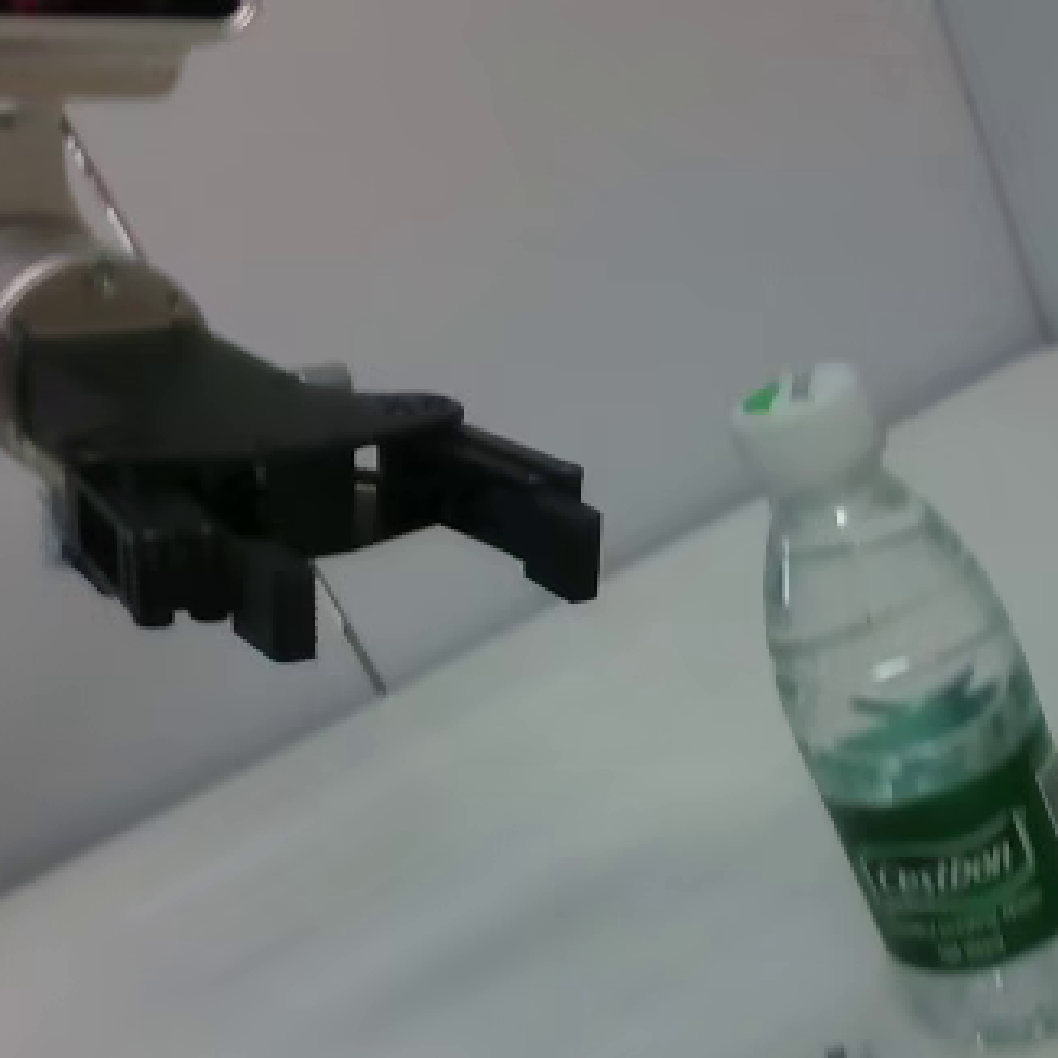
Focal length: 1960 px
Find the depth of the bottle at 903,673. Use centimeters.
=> roughly 45.6 centimeters
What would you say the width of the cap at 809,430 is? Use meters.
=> roughly 0.030 meters
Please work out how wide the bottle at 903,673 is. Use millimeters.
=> roughly 57 millimeters
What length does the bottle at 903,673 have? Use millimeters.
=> roughly 176 millimeters
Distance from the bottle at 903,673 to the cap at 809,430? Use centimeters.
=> roughly 6.1 centimeters
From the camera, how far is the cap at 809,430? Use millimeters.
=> roughly 437 millimeters
